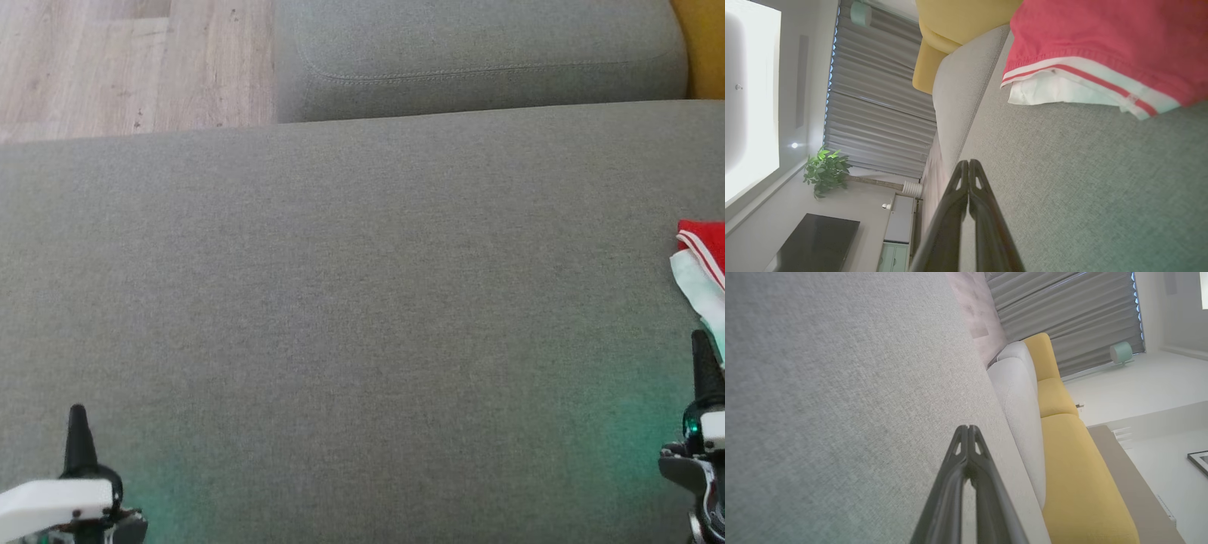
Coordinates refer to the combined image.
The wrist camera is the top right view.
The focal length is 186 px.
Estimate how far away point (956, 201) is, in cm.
7.3
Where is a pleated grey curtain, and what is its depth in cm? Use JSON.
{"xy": [876, 98], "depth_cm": 341.2}
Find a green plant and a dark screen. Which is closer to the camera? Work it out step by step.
Green plant: pixel (824, 170), depth ≈ 292.6 cm
Dark screen: pixel (815, 241), depth ≈ 223.0 cm
Compare the depths: 223.0 < 292.6
Answer: dark screen
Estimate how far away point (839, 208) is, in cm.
281.2
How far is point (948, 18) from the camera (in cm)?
83.4
